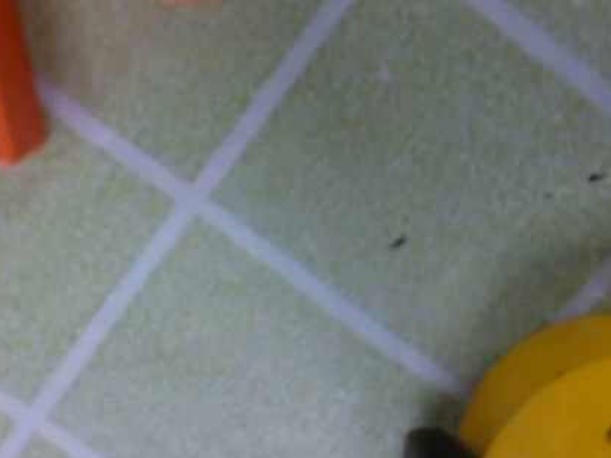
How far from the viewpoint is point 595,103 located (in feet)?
0.375

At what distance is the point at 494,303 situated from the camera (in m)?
0.121

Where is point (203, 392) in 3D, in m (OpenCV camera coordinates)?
(-0.014, 0.023, 0.125)

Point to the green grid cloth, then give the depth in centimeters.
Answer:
(260,369), 12.4 centimeters

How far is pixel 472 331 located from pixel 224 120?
0.043m

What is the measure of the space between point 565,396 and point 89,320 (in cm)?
6.2

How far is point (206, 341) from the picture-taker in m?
0.122

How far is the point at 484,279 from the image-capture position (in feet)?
0.395

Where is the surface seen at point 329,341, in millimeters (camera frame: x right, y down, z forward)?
(3, 15, 123)

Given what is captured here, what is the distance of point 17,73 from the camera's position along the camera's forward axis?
10.5 cm

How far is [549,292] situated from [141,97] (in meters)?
0.059

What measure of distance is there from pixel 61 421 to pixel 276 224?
0.043 m

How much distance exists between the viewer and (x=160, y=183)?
11.5cm

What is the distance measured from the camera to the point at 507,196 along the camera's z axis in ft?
0.385

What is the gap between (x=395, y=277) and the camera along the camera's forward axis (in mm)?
120
